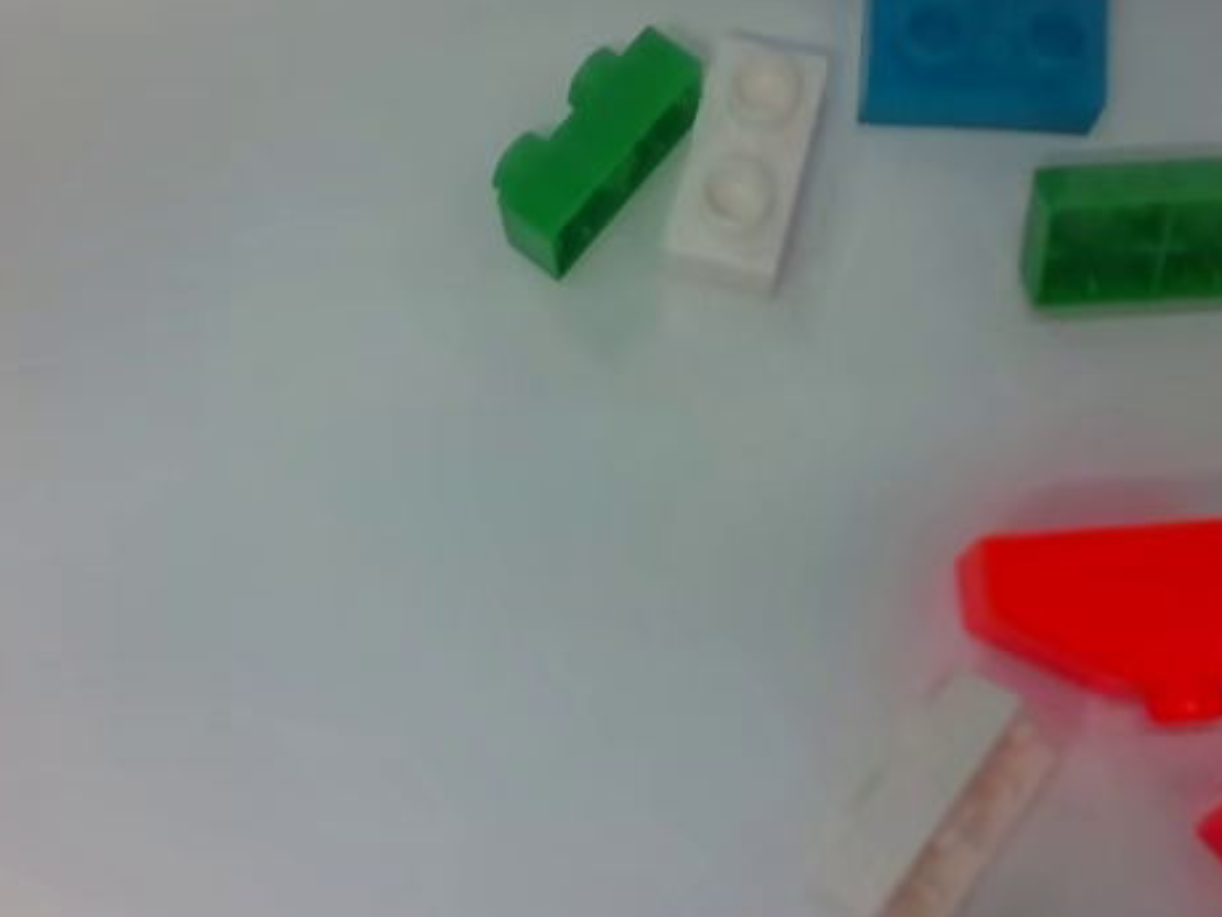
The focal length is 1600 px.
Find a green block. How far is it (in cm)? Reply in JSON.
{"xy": [1156, 229], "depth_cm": 20.6}
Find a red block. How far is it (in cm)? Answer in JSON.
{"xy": [1119, 607], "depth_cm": 19.4}
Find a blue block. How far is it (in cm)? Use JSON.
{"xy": [986, 3], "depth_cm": 21.8}
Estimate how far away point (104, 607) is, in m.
0.211
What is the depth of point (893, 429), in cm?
21.3
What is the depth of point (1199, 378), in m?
0.213
